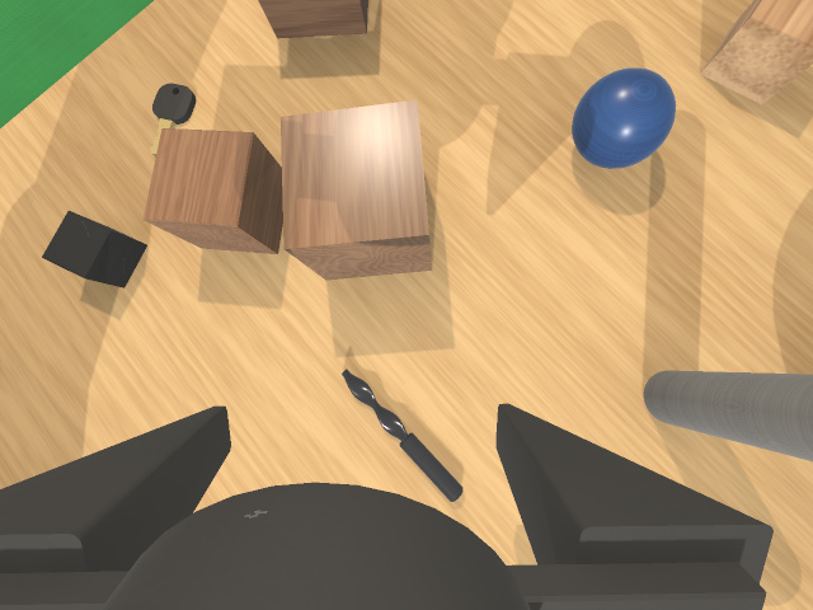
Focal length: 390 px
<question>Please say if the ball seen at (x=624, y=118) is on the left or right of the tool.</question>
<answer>To grasp the ball seen at (x=624, y=118), the jaws have to slide right.</answer>
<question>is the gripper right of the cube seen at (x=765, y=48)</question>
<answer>nope</answer>
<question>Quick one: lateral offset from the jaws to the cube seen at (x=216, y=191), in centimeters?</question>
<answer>Lining my fingers up with the cube seen at (x=216, y=191) takes a sideways move of 6.4 centimeters left.</answer>
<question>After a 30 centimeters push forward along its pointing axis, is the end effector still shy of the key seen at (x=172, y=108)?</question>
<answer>nope</answer>
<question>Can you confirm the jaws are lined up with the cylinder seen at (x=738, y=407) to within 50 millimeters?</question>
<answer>nope</answer>
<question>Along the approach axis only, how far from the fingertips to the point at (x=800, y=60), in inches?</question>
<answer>Along where the gripper points, the separation between its tips and the point at (x=800, y=60) is 3.1 inches.</answer>
